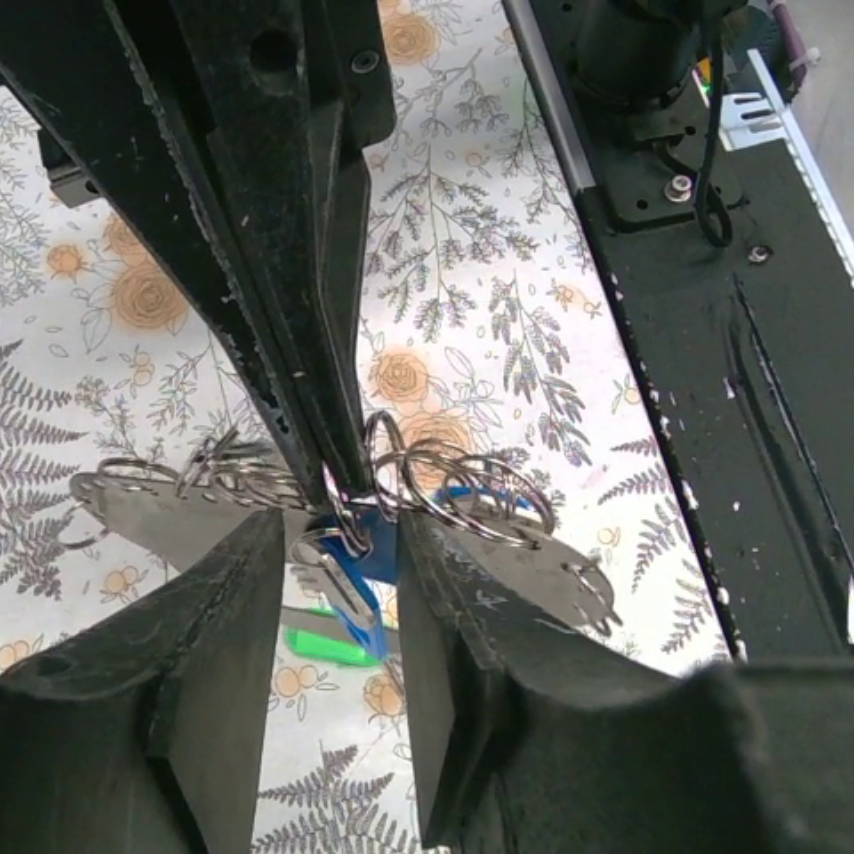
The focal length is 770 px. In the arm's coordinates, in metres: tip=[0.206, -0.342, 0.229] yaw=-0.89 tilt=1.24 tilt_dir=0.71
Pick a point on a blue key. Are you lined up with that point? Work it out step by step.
Blue key: pixel (369, 561)
Spot straight below the gripper: (337, 545)
Offset right in the picture: about 0.006 m
Offset up in the picture: about -0.004 m
Picture right, in the arm's axes = (cos(yaw), sin(yaw)) = (cos(-0.89), sin(-0.89)) = (0.629, -0.777)
Picture up, in the arm's axes = (-sin(yaw), cos(yaw)) = (0.777, 0.629)
Move = offset right * picture right + offset up * picture up = 0.006 * (0.629, -0.777) + (-0.004) * (0.777, 0.629) = (0.001, -0.007) m
New position = tip + move = (0.206, -0.342) + (0.001, -0.007) = (0.207, -0.349) m
Distance to move = sqrt(0.001^2 + (-0.007)^2) = 0.007 m
Lined up (within 0.02 m)? 0.007 < 0.02, so yes
